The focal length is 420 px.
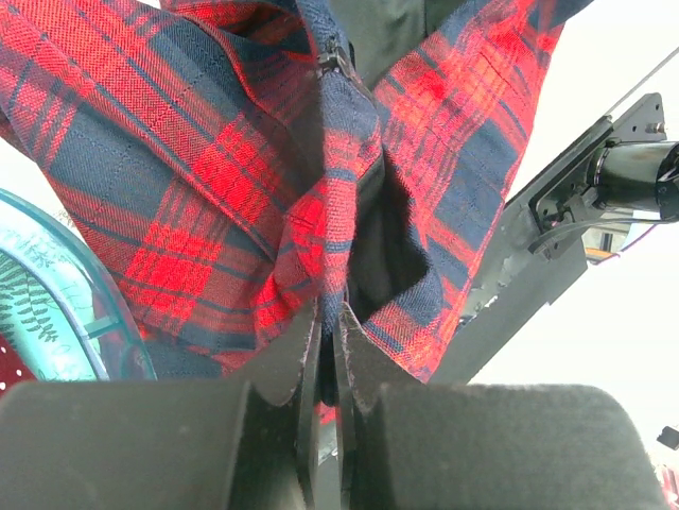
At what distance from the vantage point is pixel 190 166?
0.207 m

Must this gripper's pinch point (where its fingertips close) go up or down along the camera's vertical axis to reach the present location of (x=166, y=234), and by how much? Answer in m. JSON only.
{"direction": "up", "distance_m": 0.031}

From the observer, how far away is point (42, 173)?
19.1cm

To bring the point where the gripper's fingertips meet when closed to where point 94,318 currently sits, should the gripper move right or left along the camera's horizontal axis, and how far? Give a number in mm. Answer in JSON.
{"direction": "left", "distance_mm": 86}

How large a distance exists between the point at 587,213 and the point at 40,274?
43.8 cm

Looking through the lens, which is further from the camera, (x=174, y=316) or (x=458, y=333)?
(x=458, y=333)

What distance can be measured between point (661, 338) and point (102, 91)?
674 millimetres

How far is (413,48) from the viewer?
28.0cm

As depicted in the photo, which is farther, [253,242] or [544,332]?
[544,332]

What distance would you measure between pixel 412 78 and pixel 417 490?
8.78 inches

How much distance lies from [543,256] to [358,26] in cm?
27.1

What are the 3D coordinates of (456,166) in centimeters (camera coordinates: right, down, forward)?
(7.1, -5.2, 23.6)

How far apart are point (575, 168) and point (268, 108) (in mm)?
303

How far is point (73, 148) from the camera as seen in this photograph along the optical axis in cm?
18.9

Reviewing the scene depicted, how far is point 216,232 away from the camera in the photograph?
0.223 metres

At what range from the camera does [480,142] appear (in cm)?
24.4

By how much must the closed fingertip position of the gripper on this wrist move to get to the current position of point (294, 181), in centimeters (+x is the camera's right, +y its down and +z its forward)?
(-1.9, -6.1, 8.0)

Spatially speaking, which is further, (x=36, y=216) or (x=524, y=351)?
(x=524, y=351)

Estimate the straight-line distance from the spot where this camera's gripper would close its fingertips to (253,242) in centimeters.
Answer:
9.6

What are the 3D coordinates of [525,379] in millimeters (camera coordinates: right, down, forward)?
(200, 124, 426)

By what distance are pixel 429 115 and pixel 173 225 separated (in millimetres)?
147

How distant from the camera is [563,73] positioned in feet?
1.163

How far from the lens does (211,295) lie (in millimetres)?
227

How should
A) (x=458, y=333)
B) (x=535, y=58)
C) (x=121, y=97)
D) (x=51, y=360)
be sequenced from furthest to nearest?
1. (x=458, y=333)
2. (x=535, y=58)
3. (x=51, y=360)
4. (x=121, y=97)

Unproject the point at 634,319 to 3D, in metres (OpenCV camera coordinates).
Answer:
(0.371, 0.073, 0.501)

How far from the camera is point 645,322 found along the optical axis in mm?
516

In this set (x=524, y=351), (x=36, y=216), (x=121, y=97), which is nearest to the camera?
(x=36, y=216)
